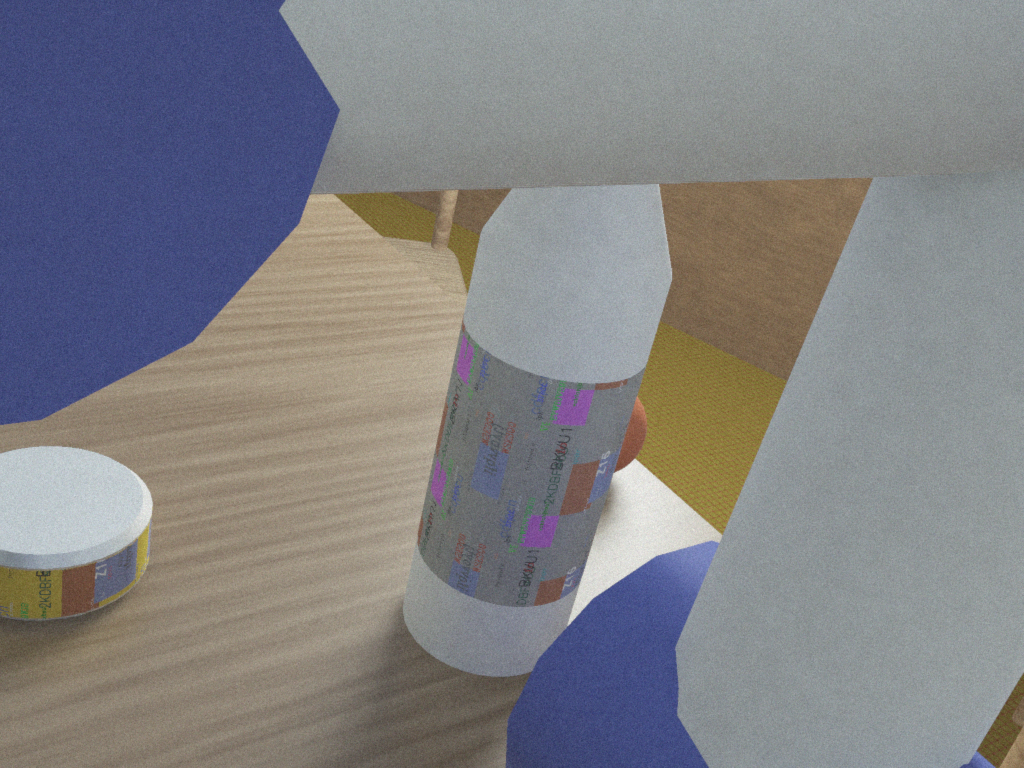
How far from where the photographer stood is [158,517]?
1.798 feet

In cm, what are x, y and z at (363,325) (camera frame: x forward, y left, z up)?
(76.2, 9.8, 3.9)

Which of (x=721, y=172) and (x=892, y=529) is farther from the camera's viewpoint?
(x=892, y=529)

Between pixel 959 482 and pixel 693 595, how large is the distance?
10.7 cm

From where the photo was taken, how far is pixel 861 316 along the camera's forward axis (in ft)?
0.833

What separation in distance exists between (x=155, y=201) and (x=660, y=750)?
213 millimetres

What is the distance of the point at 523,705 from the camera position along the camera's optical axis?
0.341m

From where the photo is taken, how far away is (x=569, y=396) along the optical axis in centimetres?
43.4

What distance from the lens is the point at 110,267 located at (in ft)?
0.518

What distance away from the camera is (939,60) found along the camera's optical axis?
7.27 inches

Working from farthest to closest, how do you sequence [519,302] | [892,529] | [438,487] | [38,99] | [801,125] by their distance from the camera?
[438,487], [519,302], [892,529], [801,125], [38,99]

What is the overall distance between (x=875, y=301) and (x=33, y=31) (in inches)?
7.05

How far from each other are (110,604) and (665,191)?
2531 mm

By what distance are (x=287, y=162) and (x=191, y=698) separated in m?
0.344

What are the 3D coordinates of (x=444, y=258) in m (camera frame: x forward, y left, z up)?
(1.905, 0.112, 0.208)

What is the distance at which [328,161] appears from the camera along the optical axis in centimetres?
17.6

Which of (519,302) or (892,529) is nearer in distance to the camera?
(892,529)

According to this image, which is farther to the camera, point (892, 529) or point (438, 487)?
point (438, 487)

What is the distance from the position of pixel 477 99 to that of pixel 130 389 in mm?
514

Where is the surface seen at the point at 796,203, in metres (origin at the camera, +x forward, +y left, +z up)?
(2.705, -0.668, 0.424)

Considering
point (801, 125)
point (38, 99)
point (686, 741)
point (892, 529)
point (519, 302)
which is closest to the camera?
point (38, 99)

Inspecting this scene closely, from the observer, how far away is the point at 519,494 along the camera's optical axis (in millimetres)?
455

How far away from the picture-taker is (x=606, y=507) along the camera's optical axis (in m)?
0.635
